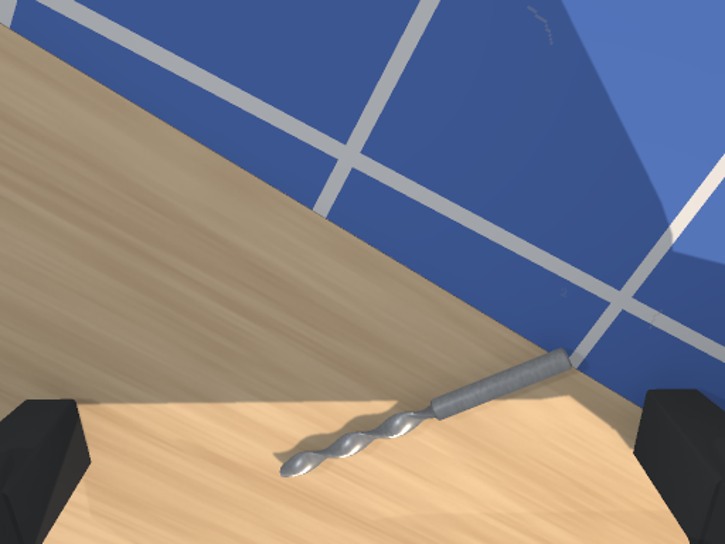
How do I get my jaws over to the drill bit seen at 436,408? Need all three directions. (Unit: cm) Answer in a sentence.
I'd say 1.4 cm right, 0.6 cm up and 0.2 cm back.

